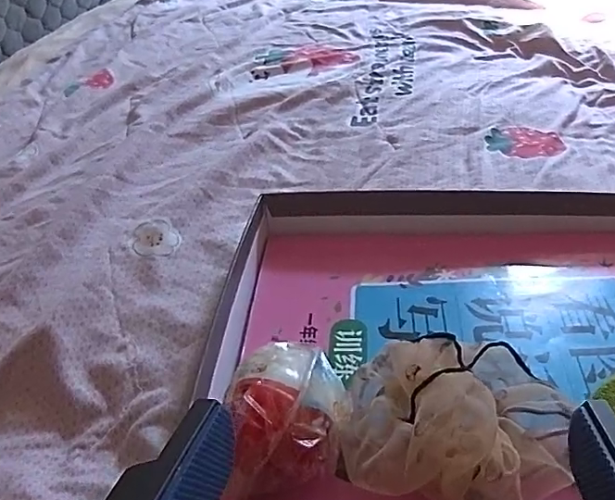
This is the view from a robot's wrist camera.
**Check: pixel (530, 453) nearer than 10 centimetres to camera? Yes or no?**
no

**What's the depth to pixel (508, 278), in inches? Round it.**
Looks like 13 inches.

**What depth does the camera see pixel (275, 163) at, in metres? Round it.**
About 0.46 metres from the camera.

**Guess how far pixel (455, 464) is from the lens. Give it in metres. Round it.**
Looks like 0.19 metres.

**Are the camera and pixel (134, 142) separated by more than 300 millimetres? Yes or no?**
yes

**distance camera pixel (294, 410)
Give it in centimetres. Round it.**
Estimated at 21 centimetres.

